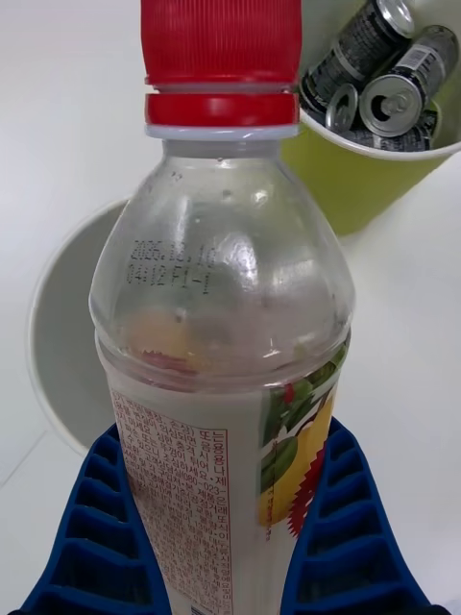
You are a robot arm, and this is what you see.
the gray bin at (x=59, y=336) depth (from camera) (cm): 28.2
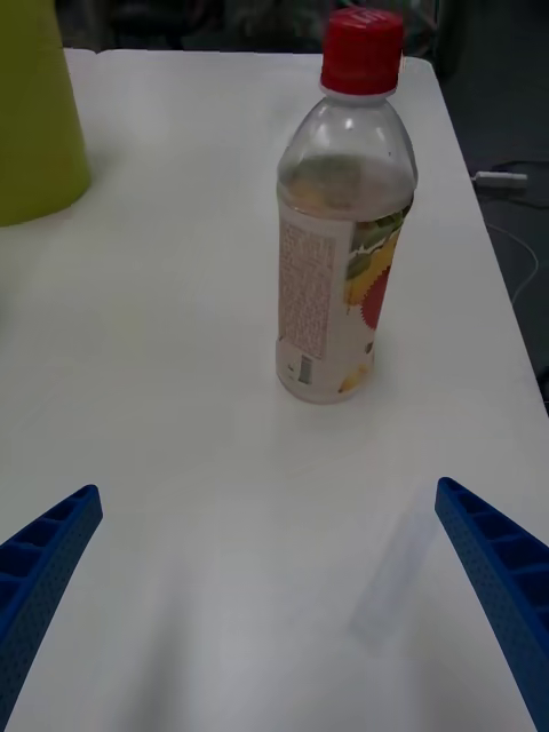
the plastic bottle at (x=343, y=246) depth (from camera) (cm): 21.3
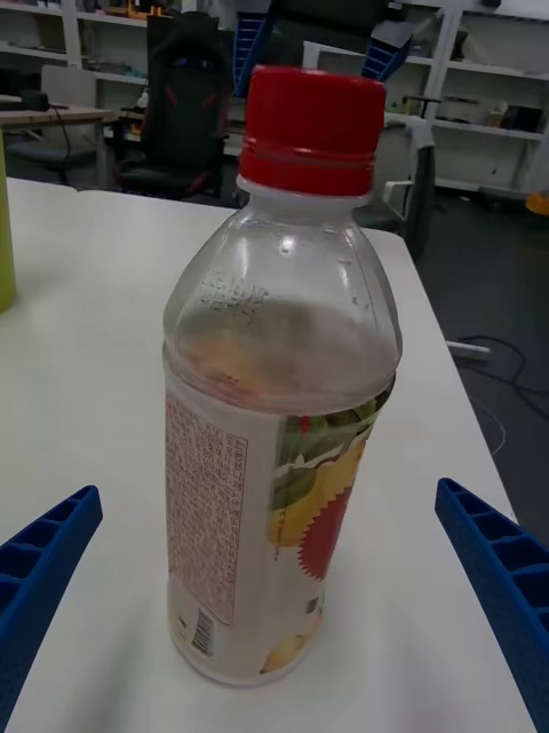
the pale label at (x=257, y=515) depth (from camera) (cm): 12.6
